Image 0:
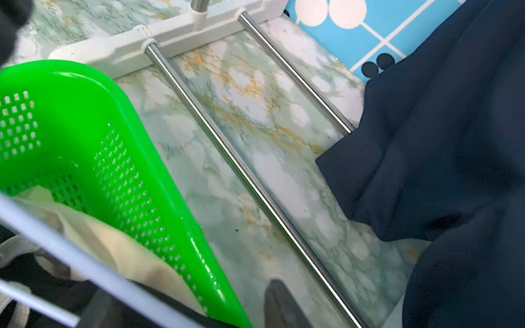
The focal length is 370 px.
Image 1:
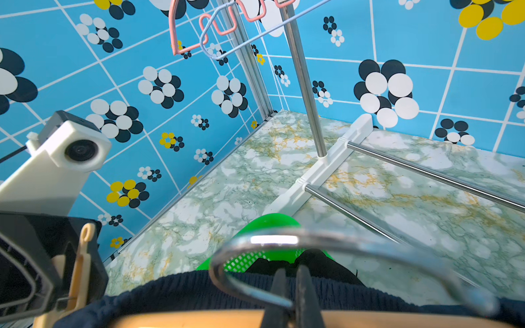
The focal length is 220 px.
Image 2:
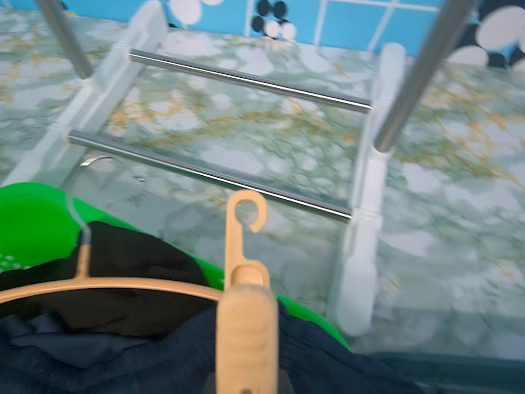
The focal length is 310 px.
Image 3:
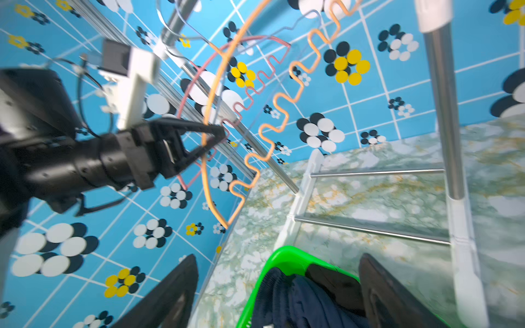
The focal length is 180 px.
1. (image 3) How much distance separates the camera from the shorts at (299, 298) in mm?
That's 328 mm.
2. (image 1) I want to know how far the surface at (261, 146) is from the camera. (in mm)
Looks like 732 mm.
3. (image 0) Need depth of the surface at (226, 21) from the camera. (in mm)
That's 508 mm.
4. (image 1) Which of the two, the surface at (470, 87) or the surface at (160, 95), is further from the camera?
Farther: the surface at (160, 95)
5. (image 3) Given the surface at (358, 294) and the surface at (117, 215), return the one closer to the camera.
the surface at (358, 294)
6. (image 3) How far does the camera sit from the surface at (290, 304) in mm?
335 mm, roughly.
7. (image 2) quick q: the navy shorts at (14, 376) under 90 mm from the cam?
No
